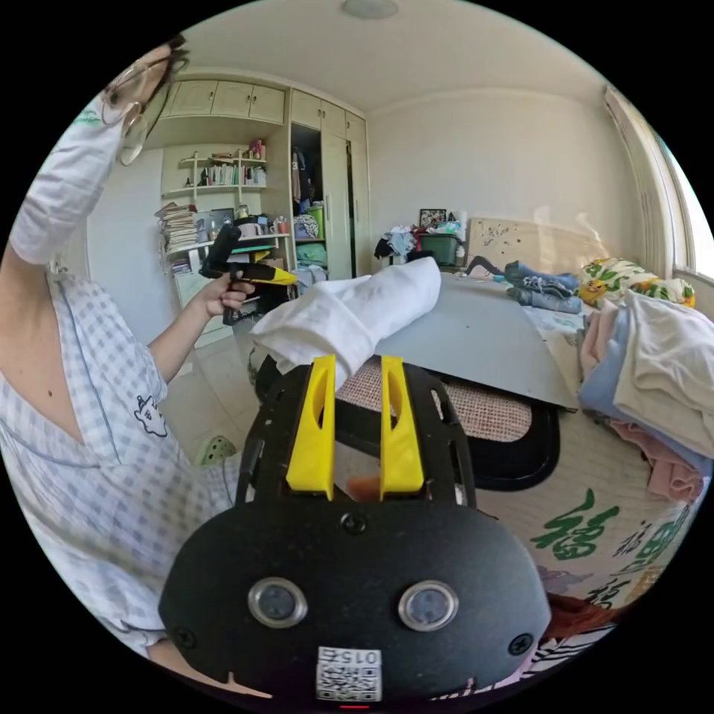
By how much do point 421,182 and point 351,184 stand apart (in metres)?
0.930

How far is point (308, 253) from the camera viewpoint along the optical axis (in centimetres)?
230.5

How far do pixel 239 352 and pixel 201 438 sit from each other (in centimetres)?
96.1

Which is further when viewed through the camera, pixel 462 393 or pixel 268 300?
pixel 268 300

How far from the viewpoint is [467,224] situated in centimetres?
195.9

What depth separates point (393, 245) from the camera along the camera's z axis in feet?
6.820

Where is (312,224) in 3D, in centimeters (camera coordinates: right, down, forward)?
(-52.6, -165.9, 218.0)

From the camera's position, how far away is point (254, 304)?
2464 millimetres

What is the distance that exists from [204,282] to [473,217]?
2.929 m

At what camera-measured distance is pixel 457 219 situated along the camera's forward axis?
1.946 meters

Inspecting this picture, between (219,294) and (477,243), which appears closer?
(219,294)

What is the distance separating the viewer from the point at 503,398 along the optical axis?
0.645 feet

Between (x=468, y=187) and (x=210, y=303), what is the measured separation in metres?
2.907

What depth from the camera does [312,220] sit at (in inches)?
84.90

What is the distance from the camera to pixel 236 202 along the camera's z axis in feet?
6.001

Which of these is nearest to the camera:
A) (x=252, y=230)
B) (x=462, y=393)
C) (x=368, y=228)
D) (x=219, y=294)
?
(x=462, y=393)

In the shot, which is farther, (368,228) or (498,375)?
(368,228)

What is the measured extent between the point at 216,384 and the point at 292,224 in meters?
1.824

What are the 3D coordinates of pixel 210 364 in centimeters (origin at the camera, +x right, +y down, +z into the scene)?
(-115.9, 1.4, 143.7)

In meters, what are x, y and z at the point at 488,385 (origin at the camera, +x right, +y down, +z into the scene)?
(0.146, 0.026, 0.205)

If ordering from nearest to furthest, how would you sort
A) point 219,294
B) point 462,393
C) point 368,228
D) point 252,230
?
point 462,393, point 219,294, point 252,230, point 368,228

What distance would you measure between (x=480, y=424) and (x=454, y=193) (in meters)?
2.927

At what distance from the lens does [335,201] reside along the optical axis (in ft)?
7.248
